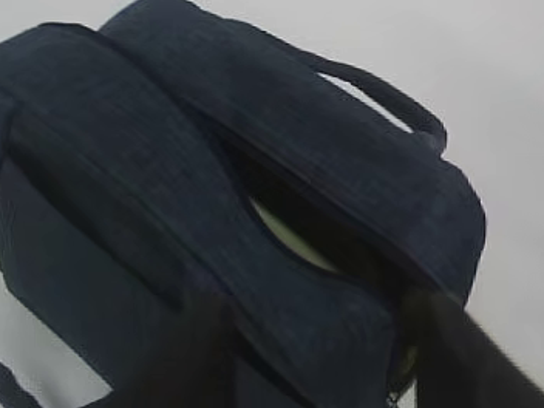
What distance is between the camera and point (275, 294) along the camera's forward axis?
270 mm

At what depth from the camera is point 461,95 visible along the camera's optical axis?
561 mm

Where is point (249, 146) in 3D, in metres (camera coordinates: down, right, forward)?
(-0.025, -0.010, 0.327)

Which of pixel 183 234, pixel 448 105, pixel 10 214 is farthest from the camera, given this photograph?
pixel 448 105

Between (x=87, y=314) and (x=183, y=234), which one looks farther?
(x=87, y=314)

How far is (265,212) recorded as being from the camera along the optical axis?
13.48 inches

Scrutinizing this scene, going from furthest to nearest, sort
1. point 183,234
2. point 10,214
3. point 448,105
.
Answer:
1. point 448,105
2. point 10,214
3. point 183,234

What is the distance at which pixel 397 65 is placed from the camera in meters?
0.57

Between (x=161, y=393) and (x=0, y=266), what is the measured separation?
376 millimetres

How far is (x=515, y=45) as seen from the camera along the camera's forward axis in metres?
0.59

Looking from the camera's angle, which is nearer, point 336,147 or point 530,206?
point 336,147

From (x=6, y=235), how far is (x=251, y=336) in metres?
0.19

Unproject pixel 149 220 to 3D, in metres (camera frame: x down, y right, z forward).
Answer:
(0.006, -0.044, 0.274)

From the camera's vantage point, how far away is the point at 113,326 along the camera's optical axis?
0.38 meters

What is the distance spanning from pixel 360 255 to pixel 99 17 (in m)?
0.35

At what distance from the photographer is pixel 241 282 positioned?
0.27 meters

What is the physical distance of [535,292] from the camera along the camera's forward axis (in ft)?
1.56

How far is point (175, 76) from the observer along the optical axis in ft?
1.09

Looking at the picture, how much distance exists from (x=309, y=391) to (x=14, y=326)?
0.798 feet

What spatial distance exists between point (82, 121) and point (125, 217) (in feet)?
0.14

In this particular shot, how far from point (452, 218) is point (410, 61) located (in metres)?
0.30

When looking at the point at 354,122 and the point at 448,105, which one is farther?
the point at 448,105

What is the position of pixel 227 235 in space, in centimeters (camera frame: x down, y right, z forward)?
(1.1, -1.6, 28.0)
